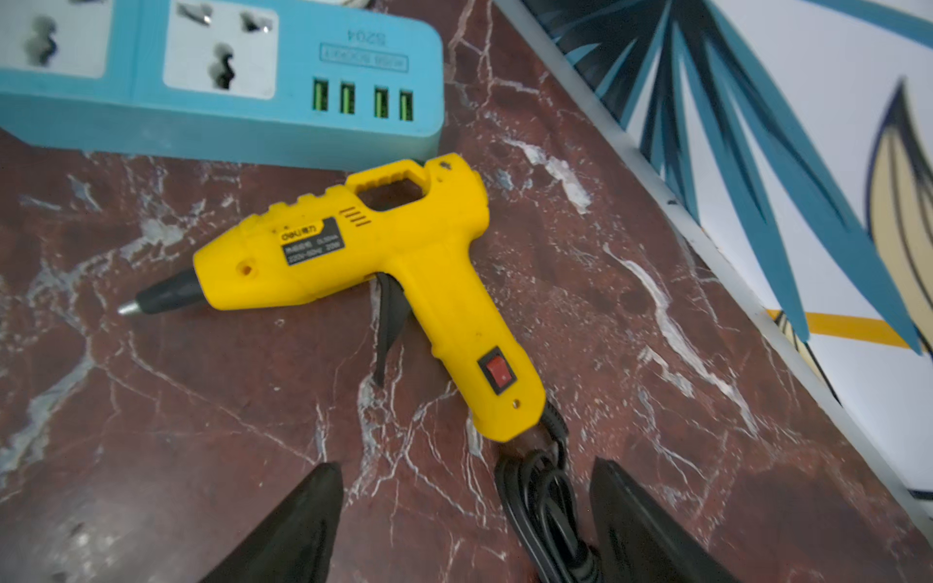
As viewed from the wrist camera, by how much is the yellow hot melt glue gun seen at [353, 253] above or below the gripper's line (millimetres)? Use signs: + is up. 45
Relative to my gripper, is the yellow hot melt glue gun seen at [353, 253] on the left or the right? left
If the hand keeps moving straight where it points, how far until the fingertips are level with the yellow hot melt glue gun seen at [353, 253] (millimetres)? 49
